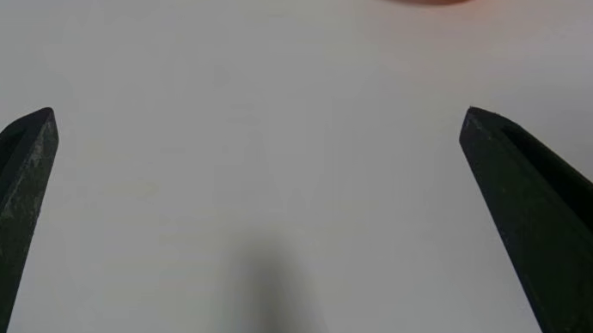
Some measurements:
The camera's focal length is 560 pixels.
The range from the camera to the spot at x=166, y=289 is 197 mm.
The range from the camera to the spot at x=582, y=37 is 310 mm.
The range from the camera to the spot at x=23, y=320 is 184 mm.
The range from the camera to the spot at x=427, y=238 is 221 mm.
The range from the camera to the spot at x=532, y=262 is 104 mm.
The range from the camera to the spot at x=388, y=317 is 199 mm.
